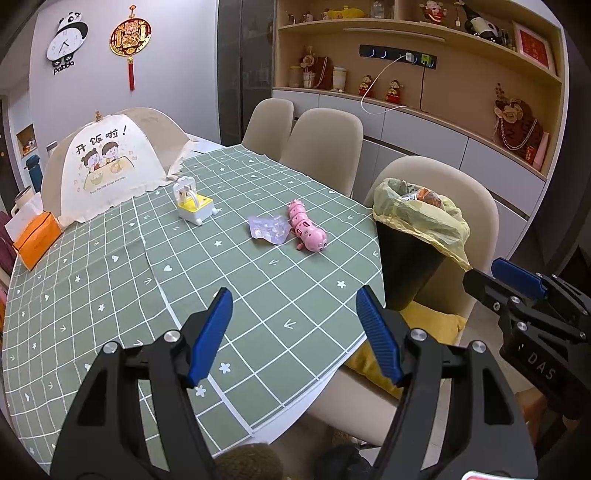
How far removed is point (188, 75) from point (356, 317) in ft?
7.481

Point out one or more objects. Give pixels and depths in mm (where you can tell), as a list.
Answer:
- table (110, 280): 294 mm
- orange tissue box (37, 240)
- dome-shaped food cover (107, 166): 456 mm
- pink caterpillar toy (306, 230): 373 mm
- crumpled clear wrapper (267, 229)

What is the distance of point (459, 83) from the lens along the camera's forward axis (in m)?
0.739

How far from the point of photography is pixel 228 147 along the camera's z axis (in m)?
0.782

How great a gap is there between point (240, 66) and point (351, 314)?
77.02 inches

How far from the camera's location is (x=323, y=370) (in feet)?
0.741

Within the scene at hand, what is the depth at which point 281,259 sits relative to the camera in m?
0.363

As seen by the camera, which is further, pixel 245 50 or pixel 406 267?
pixel 245 50

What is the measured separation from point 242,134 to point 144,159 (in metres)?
1.478

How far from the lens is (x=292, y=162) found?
46.76 inches

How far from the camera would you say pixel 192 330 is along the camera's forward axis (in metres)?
0.077

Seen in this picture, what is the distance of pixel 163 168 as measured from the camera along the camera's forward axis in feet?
2.034

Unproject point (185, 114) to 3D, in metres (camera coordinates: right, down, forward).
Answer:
(-1.021, -1.147, 1.750)

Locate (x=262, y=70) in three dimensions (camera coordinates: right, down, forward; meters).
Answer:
(-0.229, -1.224, 1.341)

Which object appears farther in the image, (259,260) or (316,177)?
(316,177)

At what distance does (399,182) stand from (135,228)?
2.040 ft

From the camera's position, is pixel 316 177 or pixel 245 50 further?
pixel 245 50

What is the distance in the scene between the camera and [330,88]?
1.315m
